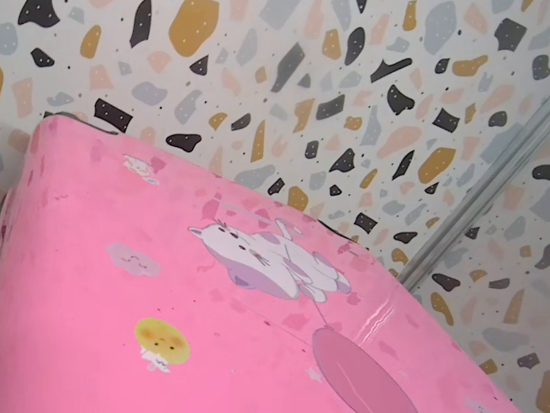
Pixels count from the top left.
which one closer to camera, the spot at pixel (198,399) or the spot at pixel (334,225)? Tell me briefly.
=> The spot at pixel (198,399) is nearer the lens.
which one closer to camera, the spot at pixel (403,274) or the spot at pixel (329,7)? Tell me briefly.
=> The spot at pixel (329,7) is nearer the lens.
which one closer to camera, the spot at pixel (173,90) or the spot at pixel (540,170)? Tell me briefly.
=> The spot at pixel (173,90) is nearer the lens.
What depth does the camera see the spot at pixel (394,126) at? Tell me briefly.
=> Looks like 79.2cm.
